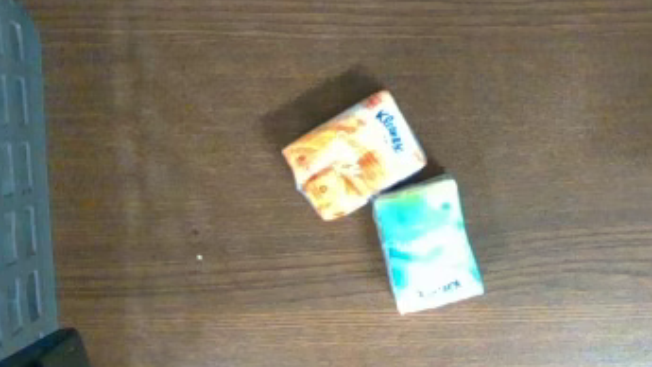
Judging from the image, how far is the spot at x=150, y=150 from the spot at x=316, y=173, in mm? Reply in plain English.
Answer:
The spot at x=316, y=173 lies at a distance from the spot at x=150, y=150 of about 112 mm.
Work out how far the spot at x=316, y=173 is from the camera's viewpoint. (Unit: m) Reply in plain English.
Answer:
The range from the camera to the spot at x=316, y=173 is 0.377 m.
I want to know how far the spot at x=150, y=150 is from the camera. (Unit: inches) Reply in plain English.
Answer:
The depth of the spot at x=150, y=150 is 16.1 in.
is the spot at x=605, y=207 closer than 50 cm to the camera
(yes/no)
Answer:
Yes
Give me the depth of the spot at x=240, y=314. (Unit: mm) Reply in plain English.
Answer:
Measured from the camera, the spot at x=240, y=314 is 413 mm away.
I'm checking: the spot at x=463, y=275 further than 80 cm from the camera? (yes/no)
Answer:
No
